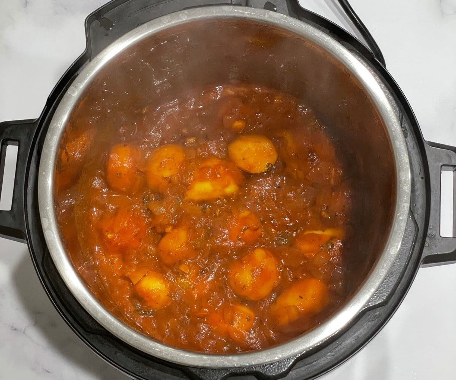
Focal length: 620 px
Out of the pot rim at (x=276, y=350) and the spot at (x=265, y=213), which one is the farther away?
the spot at (x=265, y=213)
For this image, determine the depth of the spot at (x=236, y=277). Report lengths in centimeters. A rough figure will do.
44 cm
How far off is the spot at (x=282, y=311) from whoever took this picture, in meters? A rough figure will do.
0.43 m
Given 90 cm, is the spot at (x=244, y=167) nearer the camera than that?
yes
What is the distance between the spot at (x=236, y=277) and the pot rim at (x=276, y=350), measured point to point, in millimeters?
82 mm
